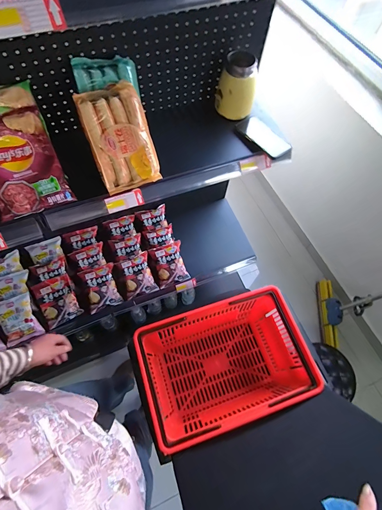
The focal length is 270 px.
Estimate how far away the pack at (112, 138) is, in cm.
62.5
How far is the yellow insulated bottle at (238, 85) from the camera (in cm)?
75.4
